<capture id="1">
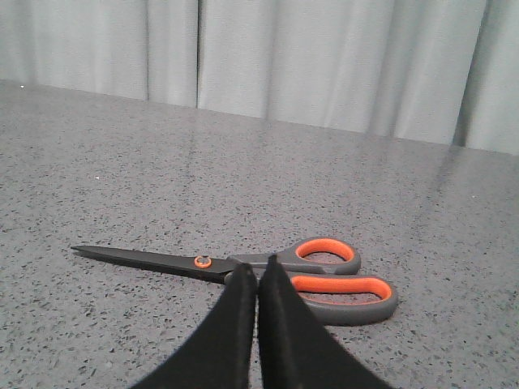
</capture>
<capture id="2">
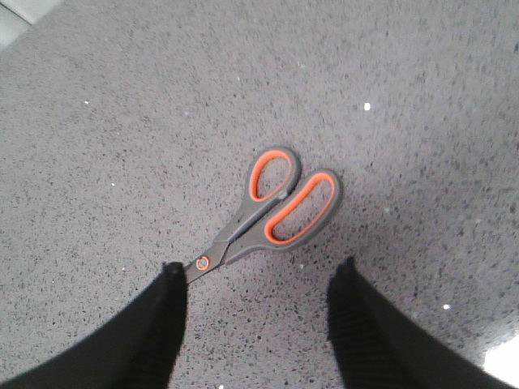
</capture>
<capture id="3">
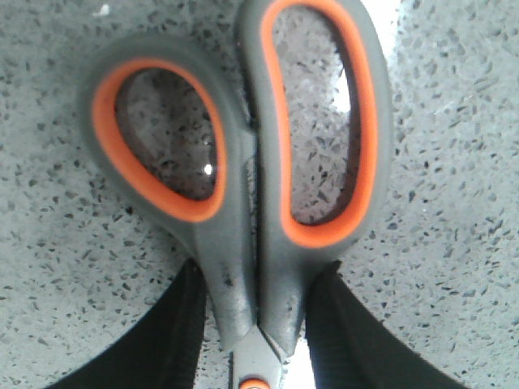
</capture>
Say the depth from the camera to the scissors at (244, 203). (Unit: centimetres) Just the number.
10

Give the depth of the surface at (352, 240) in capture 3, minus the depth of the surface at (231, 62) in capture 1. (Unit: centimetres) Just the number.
-45

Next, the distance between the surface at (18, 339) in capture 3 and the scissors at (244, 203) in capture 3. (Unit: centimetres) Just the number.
9

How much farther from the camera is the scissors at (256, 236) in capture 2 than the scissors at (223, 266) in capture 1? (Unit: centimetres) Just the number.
5

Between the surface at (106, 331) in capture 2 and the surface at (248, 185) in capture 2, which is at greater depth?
surface at (248, 185) in capture 2

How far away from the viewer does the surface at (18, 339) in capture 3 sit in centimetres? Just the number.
13

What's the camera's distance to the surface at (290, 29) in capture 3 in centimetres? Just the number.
10

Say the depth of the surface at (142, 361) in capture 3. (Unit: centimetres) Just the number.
7

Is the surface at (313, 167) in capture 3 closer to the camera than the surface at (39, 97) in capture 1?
Yes

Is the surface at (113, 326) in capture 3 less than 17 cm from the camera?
Yes

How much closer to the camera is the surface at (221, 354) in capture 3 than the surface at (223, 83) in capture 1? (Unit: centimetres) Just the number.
45

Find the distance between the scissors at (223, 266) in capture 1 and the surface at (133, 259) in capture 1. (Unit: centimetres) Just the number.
6

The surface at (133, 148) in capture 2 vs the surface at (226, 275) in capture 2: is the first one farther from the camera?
Yes

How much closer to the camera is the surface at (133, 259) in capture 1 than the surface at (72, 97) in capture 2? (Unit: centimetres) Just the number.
17

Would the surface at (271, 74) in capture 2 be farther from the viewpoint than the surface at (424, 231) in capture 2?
Yes

